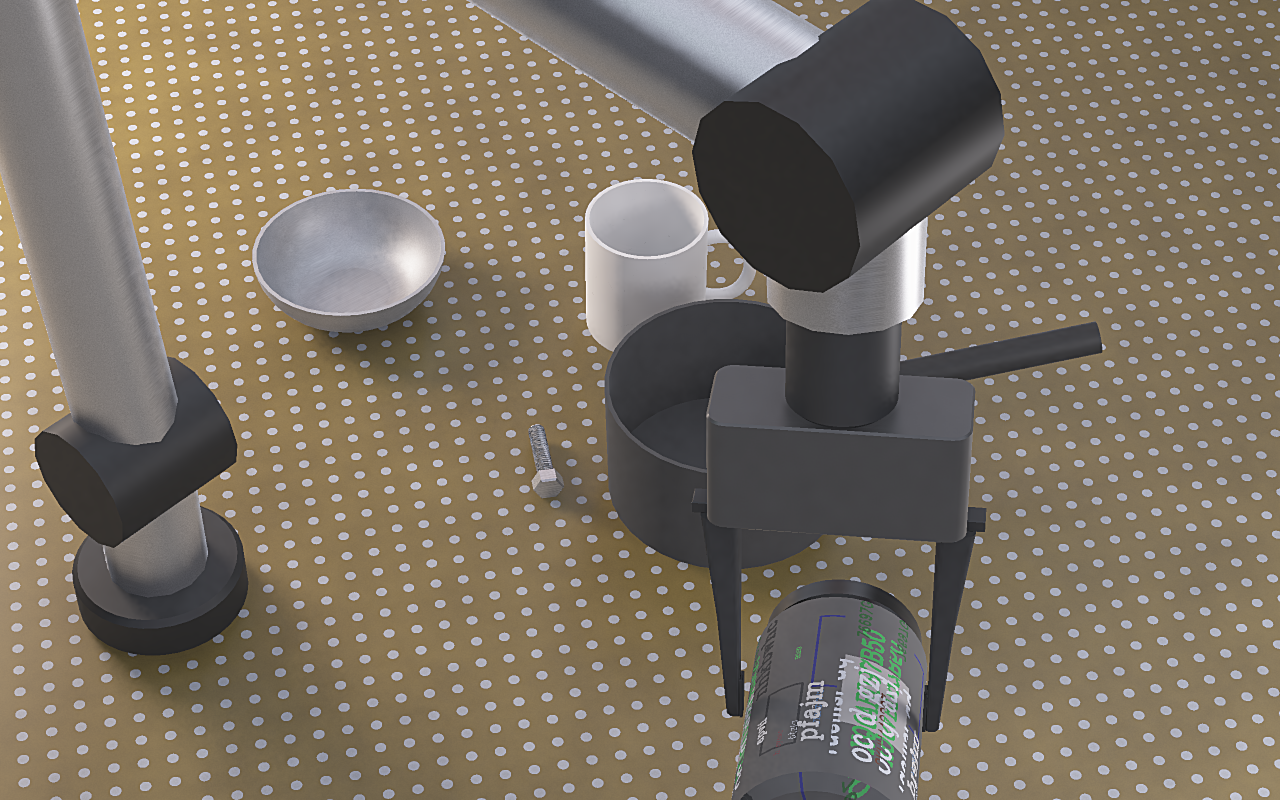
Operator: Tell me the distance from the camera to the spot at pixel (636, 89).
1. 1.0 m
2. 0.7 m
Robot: 1
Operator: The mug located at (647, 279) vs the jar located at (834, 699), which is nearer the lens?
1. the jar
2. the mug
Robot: 1
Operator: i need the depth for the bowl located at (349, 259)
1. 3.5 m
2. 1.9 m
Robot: 2
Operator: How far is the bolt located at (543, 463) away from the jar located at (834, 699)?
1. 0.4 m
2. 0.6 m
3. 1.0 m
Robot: 2
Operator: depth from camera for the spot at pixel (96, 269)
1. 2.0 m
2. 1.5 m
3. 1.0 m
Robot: 2
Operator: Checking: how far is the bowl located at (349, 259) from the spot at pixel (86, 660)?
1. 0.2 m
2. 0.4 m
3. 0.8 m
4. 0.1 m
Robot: 2
